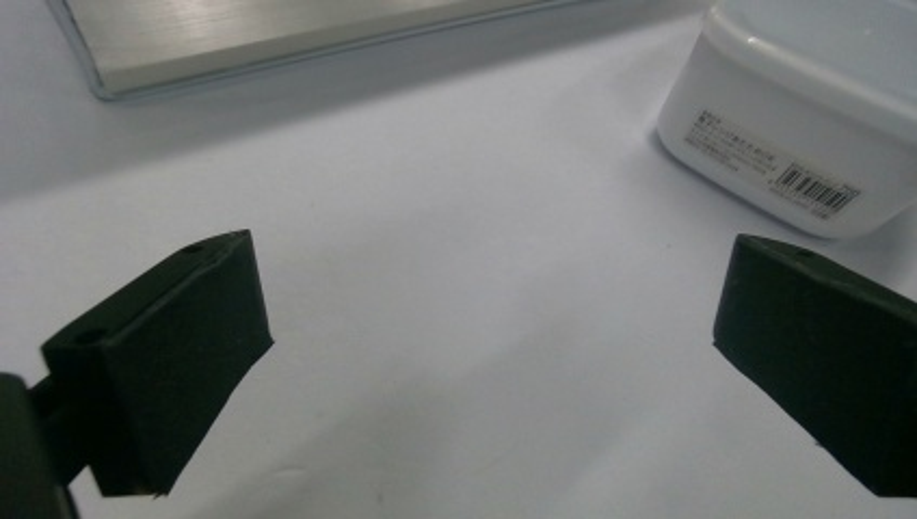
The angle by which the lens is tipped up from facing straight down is 38 degrees.
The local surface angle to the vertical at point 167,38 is 88 degrees.
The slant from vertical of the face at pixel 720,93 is 5 degrees.
